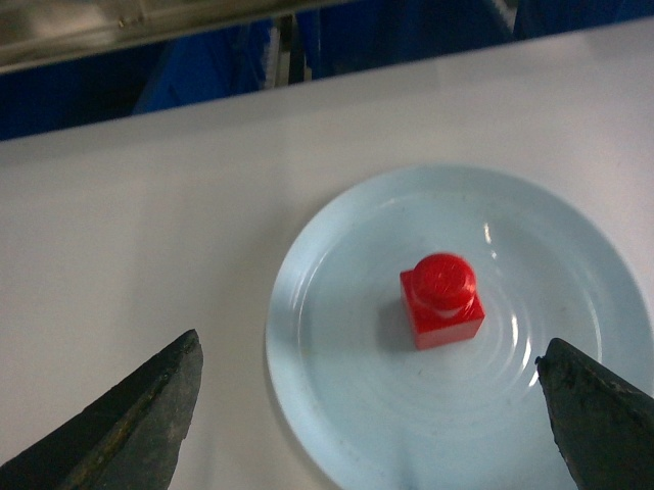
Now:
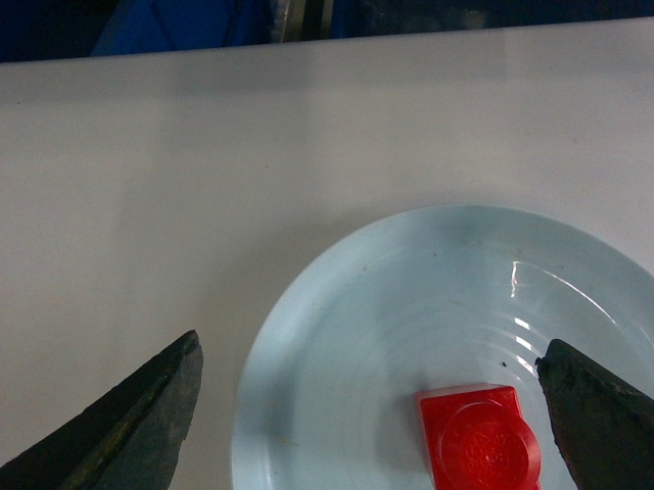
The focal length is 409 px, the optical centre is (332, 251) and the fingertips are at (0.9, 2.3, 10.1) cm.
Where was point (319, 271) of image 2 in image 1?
[319, 226]
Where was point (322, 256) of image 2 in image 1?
[318, 215]
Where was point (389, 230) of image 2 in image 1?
[367, 191]
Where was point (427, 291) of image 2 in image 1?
[401, 232]
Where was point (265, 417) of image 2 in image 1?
[290, 331]
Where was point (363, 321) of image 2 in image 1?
[356, 259]
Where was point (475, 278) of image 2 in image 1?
[434, 219]
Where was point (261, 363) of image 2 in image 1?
[283, 294]
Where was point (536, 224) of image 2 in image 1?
[471, 175]
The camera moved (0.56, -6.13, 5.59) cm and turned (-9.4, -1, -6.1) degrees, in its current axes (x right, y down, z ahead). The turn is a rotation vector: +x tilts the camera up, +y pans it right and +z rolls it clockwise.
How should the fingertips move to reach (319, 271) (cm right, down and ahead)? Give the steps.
Same point in image 1: (319, 226)
Lens distortion: small
With the camera's turn undone = (319, 226) rotated by (9.4, 1, 6.1) degrees = (332, 157)
Disparity in y = 157 − 271 = -114 px
Pixels from centre = 157 − 251 = -94 px
Depth = (focal length × move down − pixels from centre × move ahead) / disparity = (409 × (-6.13) − (-94) × 5.59) / (-114) = (-2507.17 − (-525.46)) / (-114) = -1981.71 / (-114) = 17.4 cm
Right of the camera = (x − centre x) × depth / focal length = (319 − 332) × 17.4 / 409 = -0.6 cm
Down from the camera = (y − centre y) × depth / focal length = (271 − 251) × 17.4 / 409 = 0.9 cm
Offset = (right, down, depth) − fingertips = (-0.6, 0.9, 17.4) − (0.9, 2.3, 10.1) = (-1.5, -1.4, 7.3) cm
Would the fingertips close on that exact spot? no
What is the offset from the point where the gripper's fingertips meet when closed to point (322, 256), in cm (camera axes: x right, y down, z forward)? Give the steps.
Same point in image 1: (318, 215)
Lens distortion: small
With the camera's turn undone = (318, 215) rotated by (9.4, 1, 6.1) degrees = (333, 145)
Disparity in y = 145 − 256 = -111 px
Pixels from centre = 145 − 251 = -106 px
Depth = (focal length × move down − pixels from centre × move ahead) / disparity = (409 × (-6.13) − (-106) × 5.59) / (-111) = (-2507.17 − (-592.54)) / (-111) = -1914.63 / (-111) = 17.2 cm
Right of the camera = (x − centre x) × depth / focal length = (322 − 332) × 17.2 / 409 = -0.4 cm
Down from the camera = (y − centre y) × depth / focal length = (256 − 251) × 17.2 / 409 = 0.2 cm
Offset = (right, down, depth) − fingertips = (-0.4, 0.2, 17.2) − (0.9, 2.3, 10.1) = (-1.3, -2.1, 7.1) cm
Would the fingertips close on that exact spot? no
